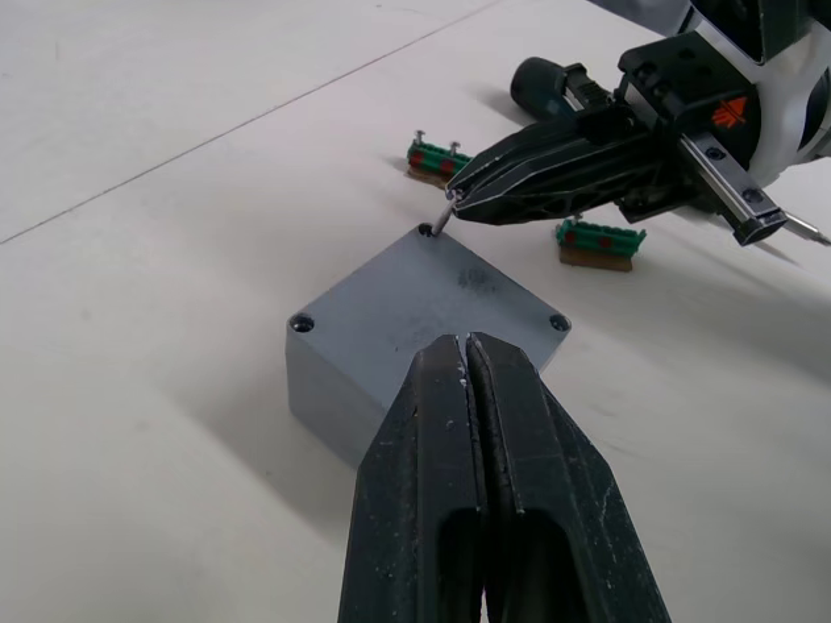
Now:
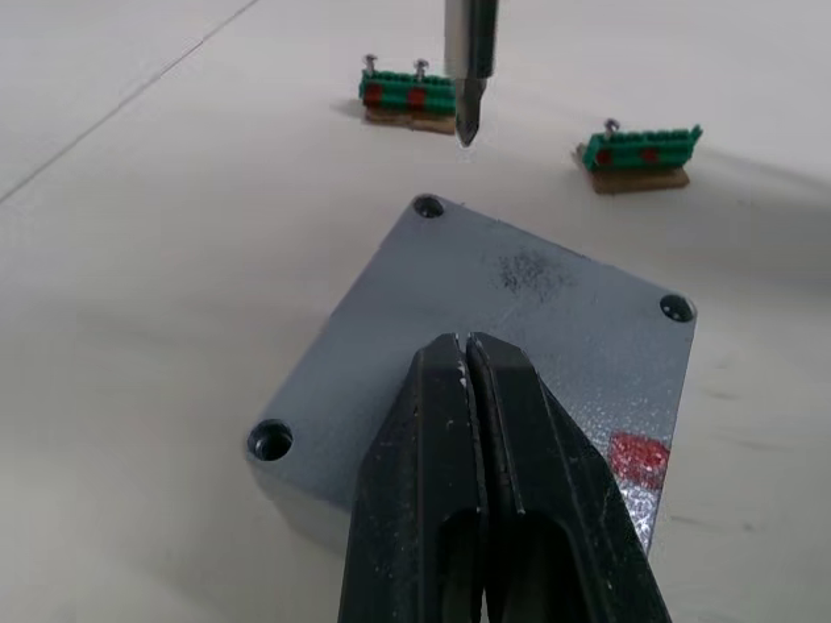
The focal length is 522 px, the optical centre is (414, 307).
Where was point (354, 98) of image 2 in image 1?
[403, 157]
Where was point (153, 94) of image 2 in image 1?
[260, 123]
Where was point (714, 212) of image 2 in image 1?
[644, 294]
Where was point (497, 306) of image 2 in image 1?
[448, 289]
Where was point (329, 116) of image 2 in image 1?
[380, 165]
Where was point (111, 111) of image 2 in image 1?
[229, 128]
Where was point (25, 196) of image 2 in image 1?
[161, 171]
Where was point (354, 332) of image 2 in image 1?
[359, 282]
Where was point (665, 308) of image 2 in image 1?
[554, 323]
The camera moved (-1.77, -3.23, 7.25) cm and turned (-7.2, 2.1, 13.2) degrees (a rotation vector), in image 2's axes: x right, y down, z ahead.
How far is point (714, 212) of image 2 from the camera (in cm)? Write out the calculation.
In image 1: (644, 294)
Lens distortion: small
Without the rotation = (644, 294) rotated by (7.2, -2.1, -13.2) degrees = (609, 179)
Shift in x = 609 − 714 = -105 px
Pixels from centre = 609 − 414 = 195 px
Depth = (focal length × move right − pixels from centre × move ahead) / shift = (522 × (-1.77) − 195 × 7.25) / (-105) = (-923.94 − 1413.75) / (-105) = -2337.69 / (-105) = 22.3 cm
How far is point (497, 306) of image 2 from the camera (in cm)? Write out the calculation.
In image 1: (448, 289)
Lens distortion: small
Without the rotation = (448, 289) rotated by (7.2, -2.1, -13.2) degrees = (417, 218)
Shift in y = 218 − 306 = -88 px
Pixels from centre = 218 − 307 = -89 px
Depth = (focal length × move down − pixels from centre × move ahead) / shift = (522 × (-3.23) − (-89) × 7.25) / (-88) = (-1686.06 − (-645.25)) / (-88) = -1040.81 / (-88) = 11.8 cm
